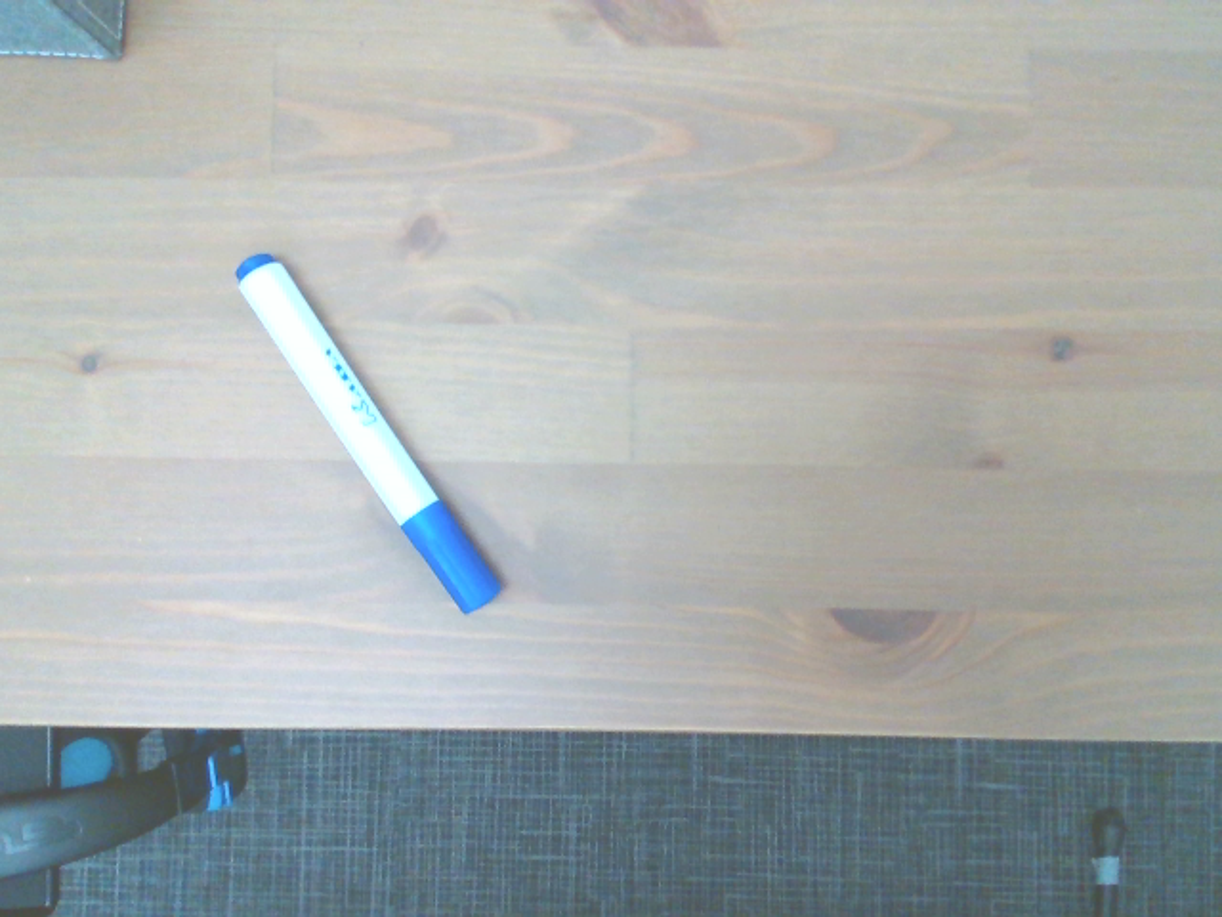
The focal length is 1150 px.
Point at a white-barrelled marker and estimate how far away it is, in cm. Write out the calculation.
Position in the image: (363, 430)
Endpoints: (249, 260), (484, 606)
Size in the image = sqrt((484 - 249)^2 + (606 - 260)^2) = 418 px
Actual size: about 13.2 cm
Distance = focal length * actual size / size in the image = 1150 * 13.2 / 418 = 36.3 cm
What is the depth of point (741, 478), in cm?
37.9
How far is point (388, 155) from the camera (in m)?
0.383
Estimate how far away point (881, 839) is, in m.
1.075
